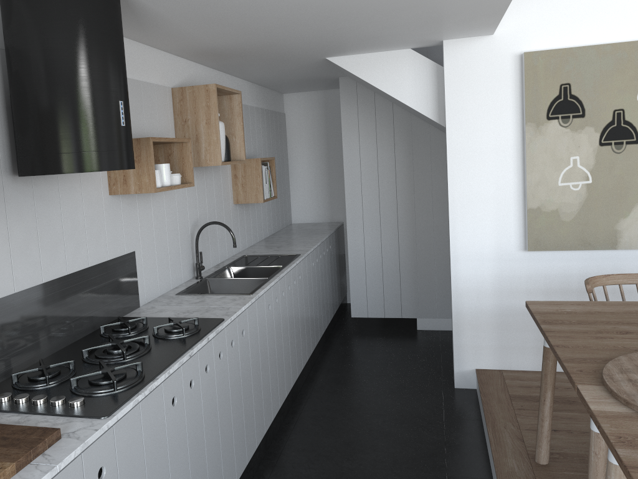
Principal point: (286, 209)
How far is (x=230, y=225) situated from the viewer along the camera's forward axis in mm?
4206

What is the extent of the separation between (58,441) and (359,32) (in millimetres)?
2510

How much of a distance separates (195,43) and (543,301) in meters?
2.25

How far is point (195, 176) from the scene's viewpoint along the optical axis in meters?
3.63

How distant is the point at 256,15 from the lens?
2582 mm

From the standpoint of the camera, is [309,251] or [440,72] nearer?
[440,72]

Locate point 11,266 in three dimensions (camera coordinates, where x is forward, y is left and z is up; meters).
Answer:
(2.02, 1.01, -0.21)

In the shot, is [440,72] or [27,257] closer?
[27,257]

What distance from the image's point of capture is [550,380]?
246 cm

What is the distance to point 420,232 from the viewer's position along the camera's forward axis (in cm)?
484

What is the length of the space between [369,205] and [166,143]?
242 cm

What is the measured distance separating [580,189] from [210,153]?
225cm

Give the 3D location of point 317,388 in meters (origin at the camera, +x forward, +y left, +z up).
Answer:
(3.84, -0.21, -1.25)

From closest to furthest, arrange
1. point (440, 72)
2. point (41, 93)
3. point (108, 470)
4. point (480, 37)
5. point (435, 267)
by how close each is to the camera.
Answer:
point (108, 470), point (41, 93), point (480, 37), point (440, 72), point (435, 267)

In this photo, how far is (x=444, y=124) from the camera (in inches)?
146

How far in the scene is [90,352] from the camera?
7.21ft

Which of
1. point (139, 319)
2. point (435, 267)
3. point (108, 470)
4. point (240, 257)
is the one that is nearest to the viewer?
point (108, 470)

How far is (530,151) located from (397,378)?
70.6 inches

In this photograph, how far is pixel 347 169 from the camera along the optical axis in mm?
4945

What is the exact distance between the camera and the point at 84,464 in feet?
4.89

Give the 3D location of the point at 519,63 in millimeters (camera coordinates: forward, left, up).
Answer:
(3396, -1429, 900)

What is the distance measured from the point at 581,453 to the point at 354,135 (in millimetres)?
3028

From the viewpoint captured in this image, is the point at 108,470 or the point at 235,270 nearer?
the point at 108,470
